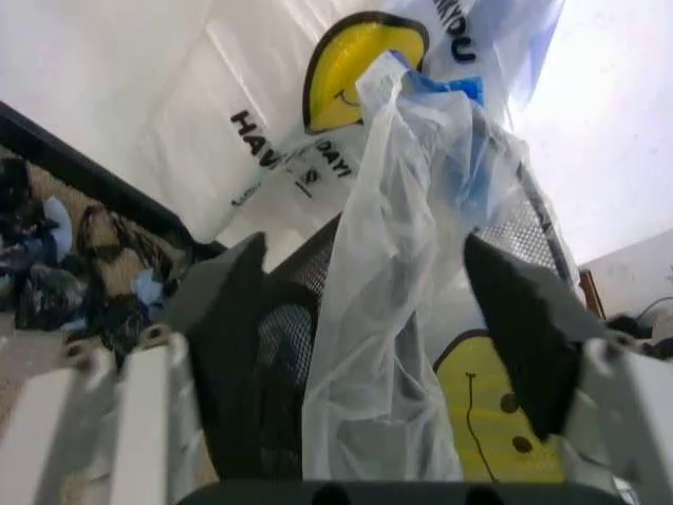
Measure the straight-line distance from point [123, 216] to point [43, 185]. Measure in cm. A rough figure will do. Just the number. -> 9
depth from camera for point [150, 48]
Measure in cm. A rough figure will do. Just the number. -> 33
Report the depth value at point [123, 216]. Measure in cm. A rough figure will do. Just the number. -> 48
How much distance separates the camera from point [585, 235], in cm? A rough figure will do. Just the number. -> 55
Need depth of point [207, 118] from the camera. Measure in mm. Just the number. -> 289
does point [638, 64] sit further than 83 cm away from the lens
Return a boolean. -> false
